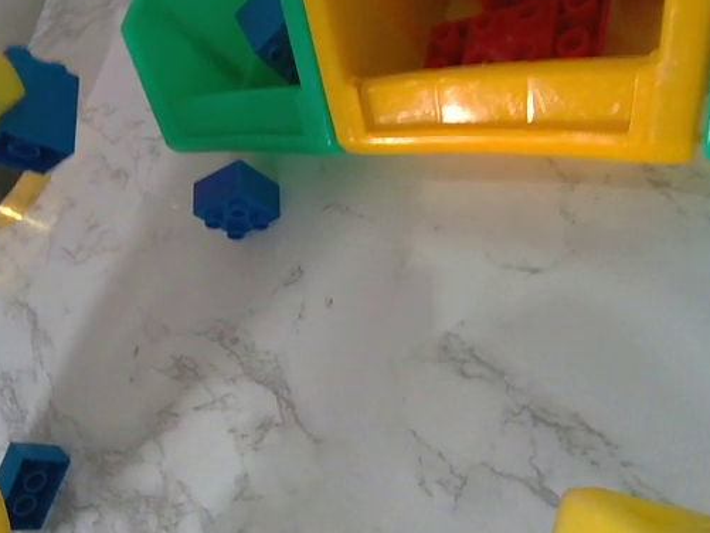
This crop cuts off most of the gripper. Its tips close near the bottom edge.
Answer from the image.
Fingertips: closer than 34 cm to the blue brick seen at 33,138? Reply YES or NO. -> YES
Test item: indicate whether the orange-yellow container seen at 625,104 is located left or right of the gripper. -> Right
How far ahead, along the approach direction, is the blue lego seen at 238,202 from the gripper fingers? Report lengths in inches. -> 7.5 in
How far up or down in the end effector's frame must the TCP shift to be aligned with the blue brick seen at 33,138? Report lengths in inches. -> 1.5 in up
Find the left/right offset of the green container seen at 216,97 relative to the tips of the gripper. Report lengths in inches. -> 1.3 in to the left
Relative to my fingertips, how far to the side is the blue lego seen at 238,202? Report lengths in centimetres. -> 2.1 cm to the left
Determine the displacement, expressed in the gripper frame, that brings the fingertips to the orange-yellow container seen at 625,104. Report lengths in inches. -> 3.7 in to the right, then 2.3 in up, then 3.6 in forward
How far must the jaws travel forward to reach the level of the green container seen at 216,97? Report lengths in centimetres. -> 21.3 cm
